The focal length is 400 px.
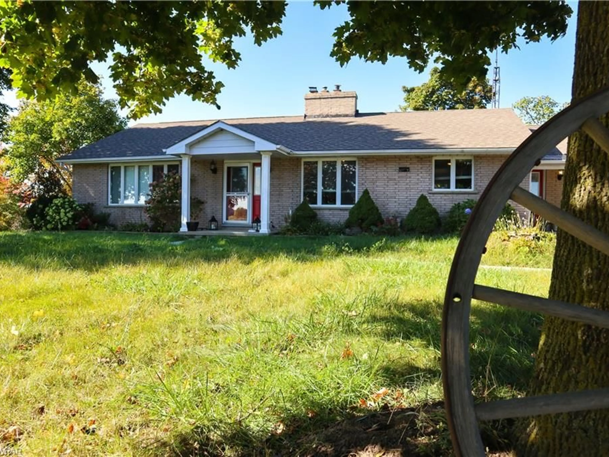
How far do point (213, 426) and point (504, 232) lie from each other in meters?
8.36

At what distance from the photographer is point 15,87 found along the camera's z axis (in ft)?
10.3

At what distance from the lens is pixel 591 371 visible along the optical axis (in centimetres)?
156

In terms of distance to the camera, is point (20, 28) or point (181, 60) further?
point (181, 60)

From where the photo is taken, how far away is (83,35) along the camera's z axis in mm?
2611

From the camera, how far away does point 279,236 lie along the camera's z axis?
12356mm

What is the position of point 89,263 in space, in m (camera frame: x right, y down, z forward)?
(-3.43, 0.56, 6.28)

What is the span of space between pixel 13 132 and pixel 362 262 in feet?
82.5

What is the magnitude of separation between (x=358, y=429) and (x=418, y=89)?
32.1m

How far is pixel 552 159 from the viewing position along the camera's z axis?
12.3 metres

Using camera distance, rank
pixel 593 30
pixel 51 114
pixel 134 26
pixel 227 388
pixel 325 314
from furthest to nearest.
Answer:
pixel 51 114 > pixel 325 314 > pixel 134 26 > pixel 227 388 > pixel 593 30

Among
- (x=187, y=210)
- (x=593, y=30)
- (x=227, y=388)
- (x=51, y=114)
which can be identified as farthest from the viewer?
(x=51, y=114)

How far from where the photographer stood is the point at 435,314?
3.91m

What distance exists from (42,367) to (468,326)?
292cm

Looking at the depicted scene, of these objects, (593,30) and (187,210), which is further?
(187,210)

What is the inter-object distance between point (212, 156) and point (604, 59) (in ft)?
45.5

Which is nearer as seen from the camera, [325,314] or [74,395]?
[74,395]

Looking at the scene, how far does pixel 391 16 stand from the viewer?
10.5 feet

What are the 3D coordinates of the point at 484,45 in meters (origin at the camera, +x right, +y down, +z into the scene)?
(1.39, -1.41, 3.13)

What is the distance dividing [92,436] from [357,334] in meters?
2.02

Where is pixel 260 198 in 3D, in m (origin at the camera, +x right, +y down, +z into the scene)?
(-1.65, -1.12, 14.92)

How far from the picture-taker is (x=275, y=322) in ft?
11.5

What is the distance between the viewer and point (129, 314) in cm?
394
